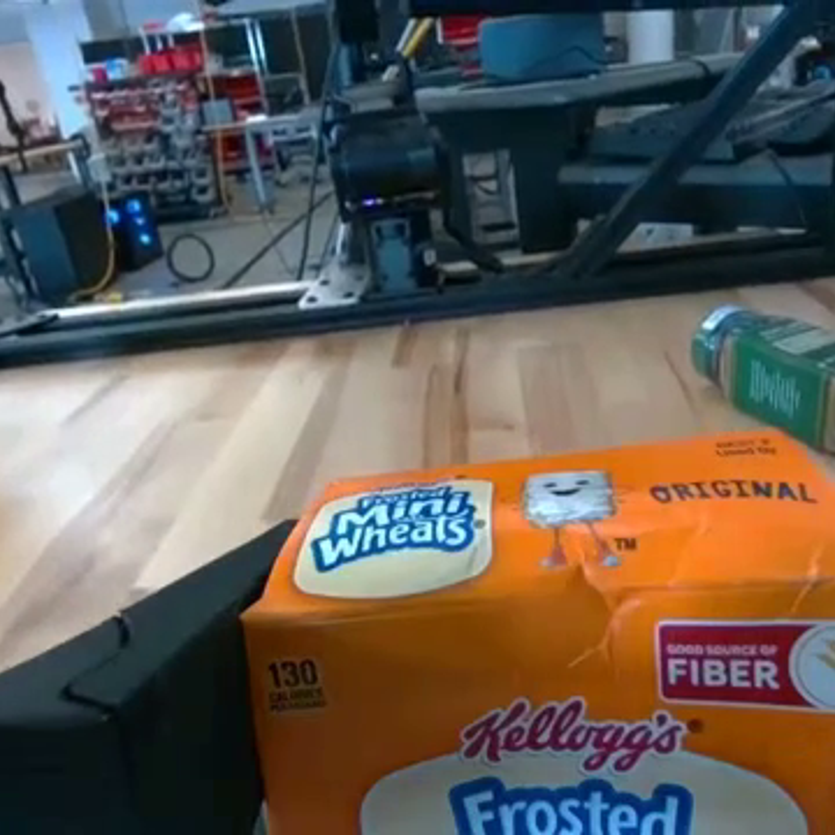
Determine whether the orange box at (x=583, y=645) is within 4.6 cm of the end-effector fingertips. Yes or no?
Yes.
